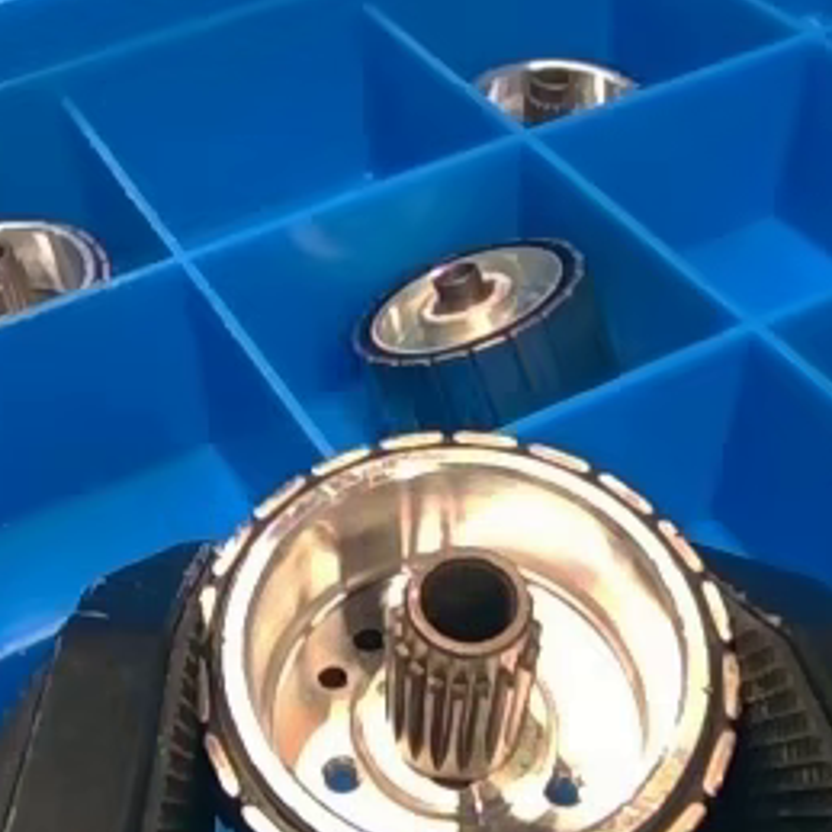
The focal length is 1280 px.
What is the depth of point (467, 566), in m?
0.081
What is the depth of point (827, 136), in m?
0.199
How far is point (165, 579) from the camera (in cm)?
9.0
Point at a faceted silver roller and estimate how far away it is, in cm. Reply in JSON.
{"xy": [473, 669], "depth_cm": 7.6}
